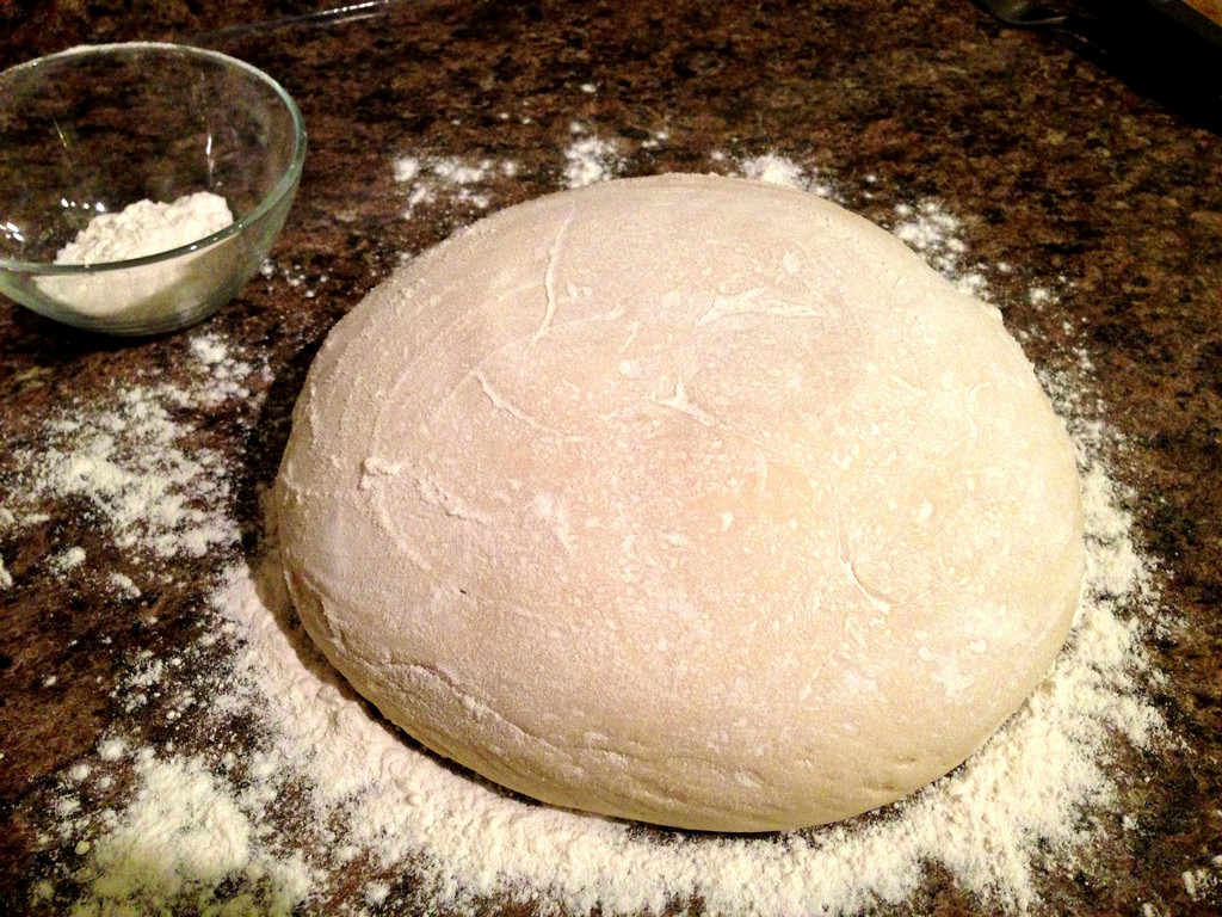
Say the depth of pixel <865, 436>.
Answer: 43.5 centimetres
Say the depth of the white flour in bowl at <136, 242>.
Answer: 55.0 centimetres
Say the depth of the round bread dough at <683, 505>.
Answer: 42.4 centimetres
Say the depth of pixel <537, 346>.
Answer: 45.1 centimetres
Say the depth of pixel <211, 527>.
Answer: 51.4 centimetres
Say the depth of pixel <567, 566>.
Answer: 42.3 centimetres
